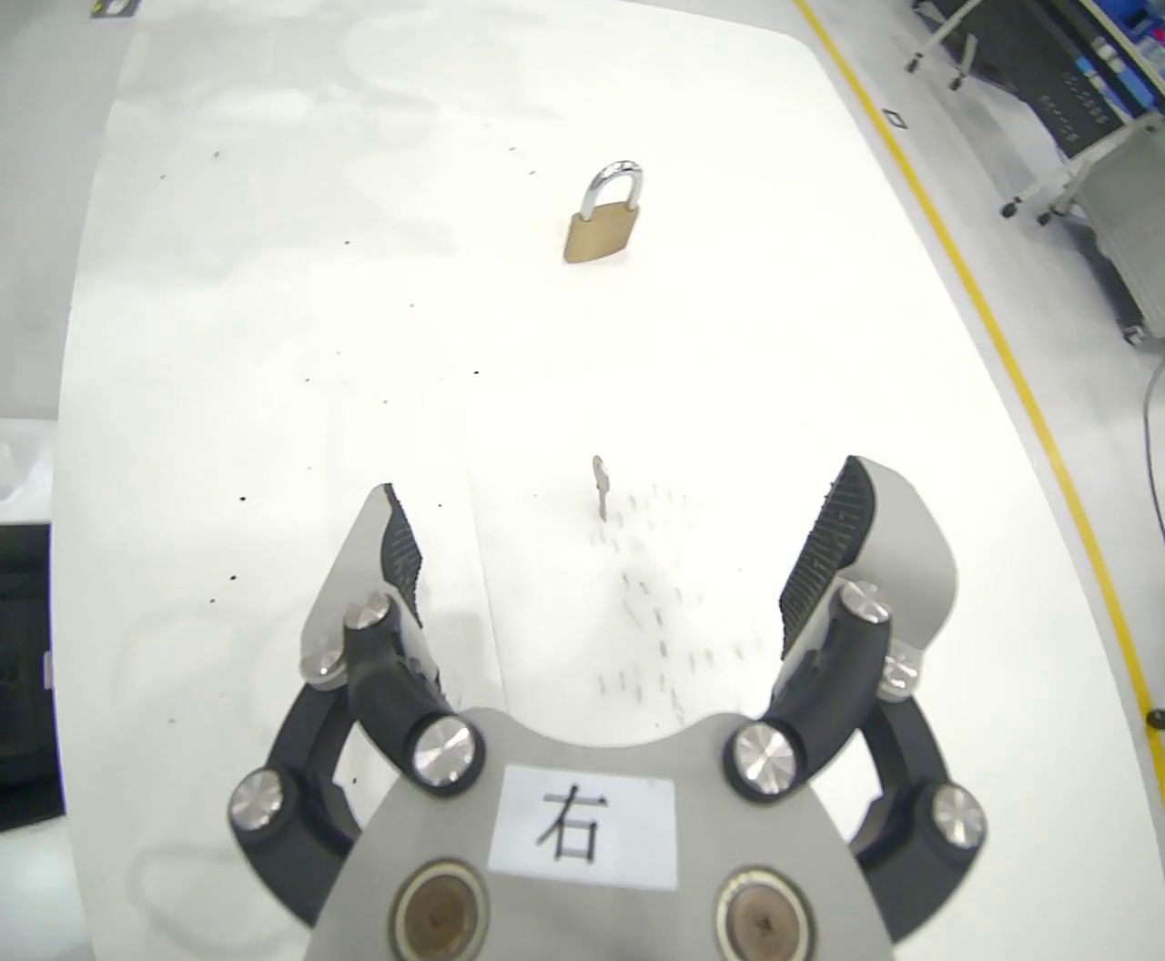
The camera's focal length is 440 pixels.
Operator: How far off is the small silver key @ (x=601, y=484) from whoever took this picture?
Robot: Roughly 8.9 inches
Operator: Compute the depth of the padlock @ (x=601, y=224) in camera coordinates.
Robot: Roughly 10.0 inches
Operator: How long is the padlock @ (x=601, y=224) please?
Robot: Roughly 2.4 inches
